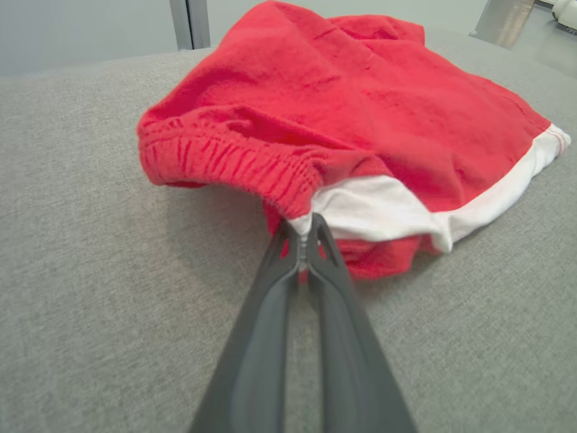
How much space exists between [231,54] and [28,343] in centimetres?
14.4

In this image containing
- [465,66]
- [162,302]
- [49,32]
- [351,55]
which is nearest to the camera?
[162,302]

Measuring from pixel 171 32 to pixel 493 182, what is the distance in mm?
680

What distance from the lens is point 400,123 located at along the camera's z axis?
0.182 metres

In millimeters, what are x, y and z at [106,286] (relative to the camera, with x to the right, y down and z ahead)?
(-81, 31, 131)

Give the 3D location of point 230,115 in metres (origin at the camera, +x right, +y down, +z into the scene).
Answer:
(-0.023, -0.040, 0.114)

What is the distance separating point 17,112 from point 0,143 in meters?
0.043

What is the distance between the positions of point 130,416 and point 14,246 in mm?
101

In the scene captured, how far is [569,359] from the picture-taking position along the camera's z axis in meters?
0.143

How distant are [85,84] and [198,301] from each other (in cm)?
24.2

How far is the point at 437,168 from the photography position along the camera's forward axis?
0.160m

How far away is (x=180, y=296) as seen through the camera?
0.132 metres

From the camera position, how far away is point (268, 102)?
130 mm

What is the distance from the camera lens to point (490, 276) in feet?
0.523

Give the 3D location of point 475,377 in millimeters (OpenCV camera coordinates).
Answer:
(84, 73, 130)

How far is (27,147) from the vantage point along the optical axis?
0.607ft

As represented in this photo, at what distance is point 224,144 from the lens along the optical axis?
9.9 cm

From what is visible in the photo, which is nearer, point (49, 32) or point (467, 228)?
point (467, 228)

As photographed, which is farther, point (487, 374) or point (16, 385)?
point (487, 374)

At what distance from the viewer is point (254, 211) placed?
16.6 cm

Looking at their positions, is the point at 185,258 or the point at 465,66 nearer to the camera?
the point at 185,258

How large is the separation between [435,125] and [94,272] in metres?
0.216

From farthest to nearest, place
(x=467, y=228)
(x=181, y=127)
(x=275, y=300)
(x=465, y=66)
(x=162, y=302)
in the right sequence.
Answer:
(x=465, y=66) → (x=467, y=228) → (x=162, y=302) → (x=181, y=127) → (x=275, y=300)
